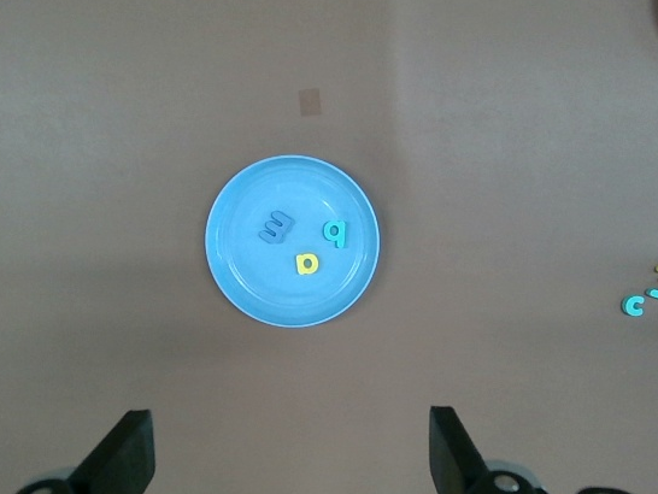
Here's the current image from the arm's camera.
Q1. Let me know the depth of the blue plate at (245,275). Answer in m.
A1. About 0.552 m

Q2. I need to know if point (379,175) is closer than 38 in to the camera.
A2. Yep

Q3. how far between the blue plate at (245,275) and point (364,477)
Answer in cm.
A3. About 30.1 cm

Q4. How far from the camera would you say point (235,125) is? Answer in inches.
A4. About 21.1 in

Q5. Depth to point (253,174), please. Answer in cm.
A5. About 52.8 cm

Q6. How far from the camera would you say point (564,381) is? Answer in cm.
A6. About 58.2 cm

